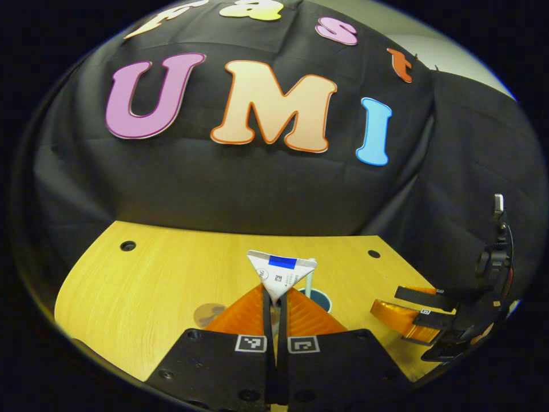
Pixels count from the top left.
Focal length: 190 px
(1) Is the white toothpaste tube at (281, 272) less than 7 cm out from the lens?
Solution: No
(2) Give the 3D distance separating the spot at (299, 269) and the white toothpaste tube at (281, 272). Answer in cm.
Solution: 1.3 cm
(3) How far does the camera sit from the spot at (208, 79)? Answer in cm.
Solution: 35.4 cm
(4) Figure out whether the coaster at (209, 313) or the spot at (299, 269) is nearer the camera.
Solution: The spot at (299, 269)
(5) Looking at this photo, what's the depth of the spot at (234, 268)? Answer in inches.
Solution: 17.4 in
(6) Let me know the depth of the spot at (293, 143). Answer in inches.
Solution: 20.2 in
